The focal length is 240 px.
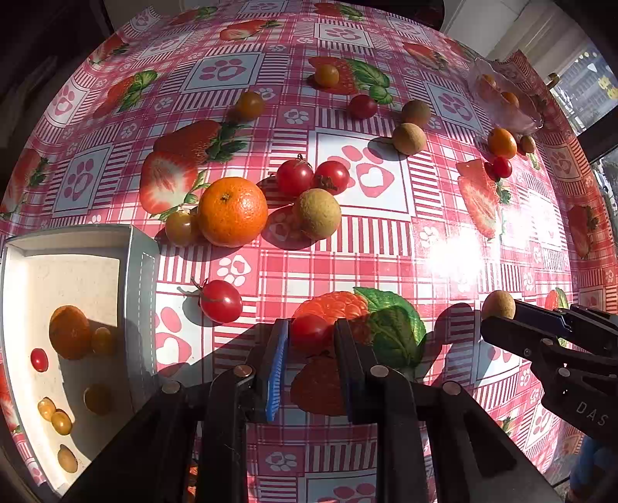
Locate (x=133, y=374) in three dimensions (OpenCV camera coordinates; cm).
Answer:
(-9.1, 5.7, 8.8)

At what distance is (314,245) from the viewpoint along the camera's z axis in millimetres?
144

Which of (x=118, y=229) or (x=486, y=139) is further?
(x=486, y=139)

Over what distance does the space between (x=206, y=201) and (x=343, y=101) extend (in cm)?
14.9

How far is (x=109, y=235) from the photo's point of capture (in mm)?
106

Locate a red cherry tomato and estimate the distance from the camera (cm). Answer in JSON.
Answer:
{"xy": [309, 331], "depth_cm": 12.3}

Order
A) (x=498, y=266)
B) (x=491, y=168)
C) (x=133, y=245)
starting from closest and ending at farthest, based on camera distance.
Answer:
(x=133, y=245) < (x=498, y=266) < (x=491, y=168)

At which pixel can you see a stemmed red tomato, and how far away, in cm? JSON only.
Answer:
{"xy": [221, 300], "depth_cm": 11.5}

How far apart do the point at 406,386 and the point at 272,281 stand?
0.093 m

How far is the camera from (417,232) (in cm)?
15.3

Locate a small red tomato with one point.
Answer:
(39, 359)

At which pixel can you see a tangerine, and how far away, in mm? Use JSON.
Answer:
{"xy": [233, 211], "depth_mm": 110}

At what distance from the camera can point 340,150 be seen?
160mm

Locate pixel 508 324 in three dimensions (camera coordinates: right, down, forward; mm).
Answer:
(117, 36, 102)

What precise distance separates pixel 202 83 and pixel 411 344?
0.925 feet

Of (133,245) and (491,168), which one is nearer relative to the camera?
(133,245)

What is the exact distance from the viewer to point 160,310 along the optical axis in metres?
0.126

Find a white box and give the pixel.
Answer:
(70, 271)

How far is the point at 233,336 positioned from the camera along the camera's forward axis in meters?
0.128

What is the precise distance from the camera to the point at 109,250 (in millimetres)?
124

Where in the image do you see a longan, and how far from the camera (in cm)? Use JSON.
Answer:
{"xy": [317, 214], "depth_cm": 12.2}

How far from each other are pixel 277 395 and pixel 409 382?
0.156 feet

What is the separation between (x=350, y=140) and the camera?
16.3 centimetres
